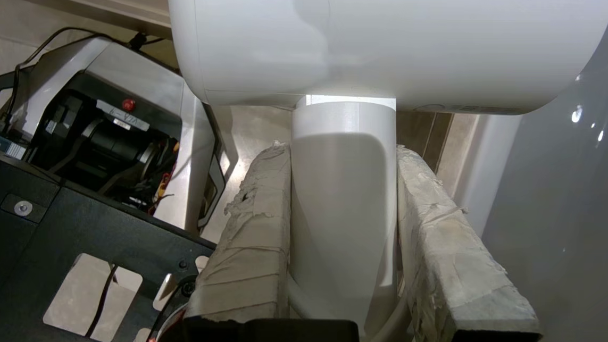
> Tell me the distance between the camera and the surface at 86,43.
around 82.4 cm
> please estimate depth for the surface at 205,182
around 92.6 cm
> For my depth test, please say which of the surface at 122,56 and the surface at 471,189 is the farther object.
the surface at 122,56
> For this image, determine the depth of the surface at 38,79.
around 83.2 cm
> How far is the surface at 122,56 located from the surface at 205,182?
around 36.4 cm
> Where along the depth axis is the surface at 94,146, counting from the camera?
around 89.6 cm
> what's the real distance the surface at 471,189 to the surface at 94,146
around 88.7 cm
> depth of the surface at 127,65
around 84.4 cm
